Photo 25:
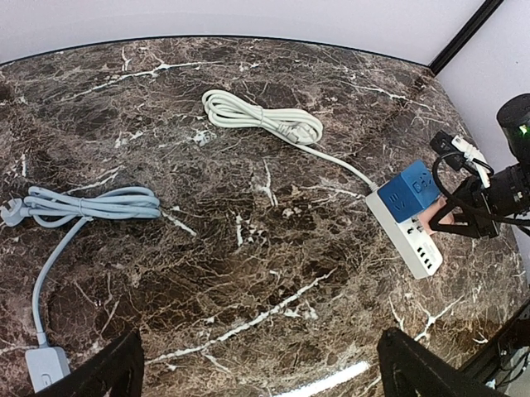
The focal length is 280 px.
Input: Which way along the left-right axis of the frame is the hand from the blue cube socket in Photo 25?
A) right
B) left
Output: B
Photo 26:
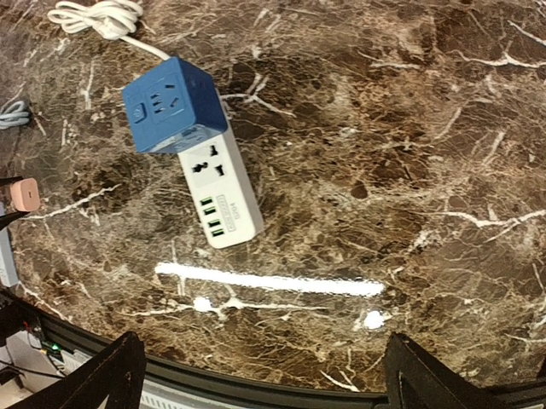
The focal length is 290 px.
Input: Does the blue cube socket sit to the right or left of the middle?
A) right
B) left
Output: B
